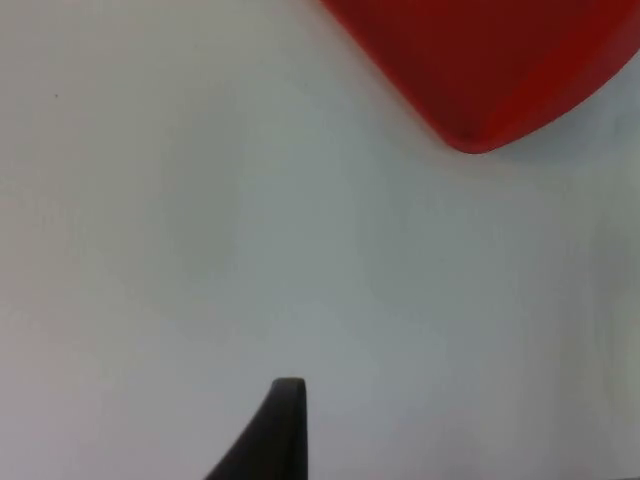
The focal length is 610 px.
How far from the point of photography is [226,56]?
345mm

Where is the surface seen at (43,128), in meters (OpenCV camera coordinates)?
(-0.145, -0.063, 0.319)

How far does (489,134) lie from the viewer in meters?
0.38

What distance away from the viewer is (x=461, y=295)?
381mm

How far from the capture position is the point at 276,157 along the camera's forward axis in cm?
35.1

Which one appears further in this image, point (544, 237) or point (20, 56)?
point (544, 237)

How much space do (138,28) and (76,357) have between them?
0.583 feet

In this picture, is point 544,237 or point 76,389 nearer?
point 76,389

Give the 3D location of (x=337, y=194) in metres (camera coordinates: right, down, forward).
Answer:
(0.008, -0.034, 0.361)

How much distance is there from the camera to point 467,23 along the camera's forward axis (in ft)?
1.26

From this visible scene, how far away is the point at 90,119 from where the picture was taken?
1.067ft

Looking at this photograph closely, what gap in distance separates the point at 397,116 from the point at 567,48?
125mm

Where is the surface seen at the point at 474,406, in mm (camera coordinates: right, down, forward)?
(93, 96, 382)

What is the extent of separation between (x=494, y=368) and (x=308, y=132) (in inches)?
7.32

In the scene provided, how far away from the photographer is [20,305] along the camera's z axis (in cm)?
31.4

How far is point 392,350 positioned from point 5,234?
22.0 centimetres

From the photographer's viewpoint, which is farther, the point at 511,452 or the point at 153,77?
the point at 511,452

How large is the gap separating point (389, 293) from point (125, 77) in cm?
19.1

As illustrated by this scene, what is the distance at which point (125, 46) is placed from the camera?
331mm

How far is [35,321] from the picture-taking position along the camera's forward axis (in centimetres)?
31.6

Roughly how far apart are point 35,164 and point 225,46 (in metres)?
0.12
